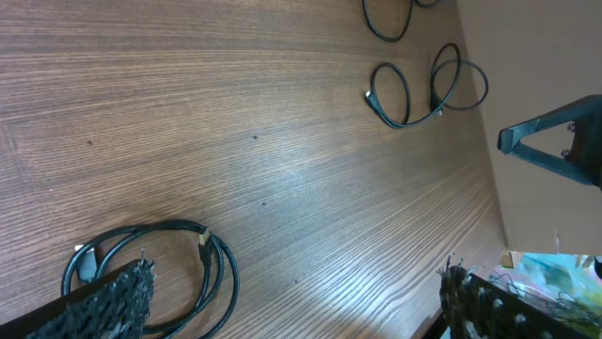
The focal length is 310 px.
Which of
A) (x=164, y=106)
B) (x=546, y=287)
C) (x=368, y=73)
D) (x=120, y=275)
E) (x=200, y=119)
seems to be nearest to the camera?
(x=120, y=275)

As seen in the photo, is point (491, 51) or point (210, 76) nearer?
point (210, 76)

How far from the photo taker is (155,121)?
0.918 feet

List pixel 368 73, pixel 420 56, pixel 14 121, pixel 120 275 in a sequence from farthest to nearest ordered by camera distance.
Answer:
1. pixel 420 56
2. pixel 368 73
3. pixel 14 121
4. pixel 120 275

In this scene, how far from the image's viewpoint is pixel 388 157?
20.24 inches

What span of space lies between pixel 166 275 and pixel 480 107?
2.769 feet

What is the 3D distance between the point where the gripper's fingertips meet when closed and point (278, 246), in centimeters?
26.5

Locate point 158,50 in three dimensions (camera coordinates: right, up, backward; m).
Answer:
(-0.136, 0.114, -0.288)

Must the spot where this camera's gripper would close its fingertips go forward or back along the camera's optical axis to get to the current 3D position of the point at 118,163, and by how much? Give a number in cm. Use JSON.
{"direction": "forward", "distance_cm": 16.2}

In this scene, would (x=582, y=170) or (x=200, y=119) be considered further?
(x=200, y=119)

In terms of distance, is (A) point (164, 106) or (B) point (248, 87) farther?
(B) point (248, 87)

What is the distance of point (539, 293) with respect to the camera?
2.12 meters

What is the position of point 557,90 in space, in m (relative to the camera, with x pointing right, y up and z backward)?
(0.579, 0.180, -0.684)

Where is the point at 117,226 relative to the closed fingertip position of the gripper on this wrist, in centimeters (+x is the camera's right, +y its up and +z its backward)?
(-15.3, -1.3, -15.6)

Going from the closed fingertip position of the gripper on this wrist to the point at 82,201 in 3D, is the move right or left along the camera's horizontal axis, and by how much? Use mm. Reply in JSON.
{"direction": "left", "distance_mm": 172}

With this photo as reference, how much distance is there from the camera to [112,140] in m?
0.26

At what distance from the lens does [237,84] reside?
0.34 meters

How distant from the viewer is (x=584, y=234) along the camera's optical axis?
71.2 centimetres

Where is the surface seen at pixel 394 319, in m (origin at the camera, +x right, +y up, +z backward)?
(0.147, -0.235, -0.479)

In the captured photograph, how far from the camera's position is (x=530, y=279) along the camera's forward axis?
2.15 meters

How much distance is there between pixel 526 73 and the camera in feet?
2.35

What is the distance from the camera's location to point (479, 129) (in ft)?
2.59

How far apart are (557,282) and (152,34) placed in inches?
106.30

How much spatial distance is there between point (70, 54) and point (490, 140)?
35.20 inches

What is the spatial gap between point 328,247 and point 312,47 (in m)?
0.27

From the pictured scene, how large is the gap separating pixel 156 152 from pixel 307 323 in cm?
26.1
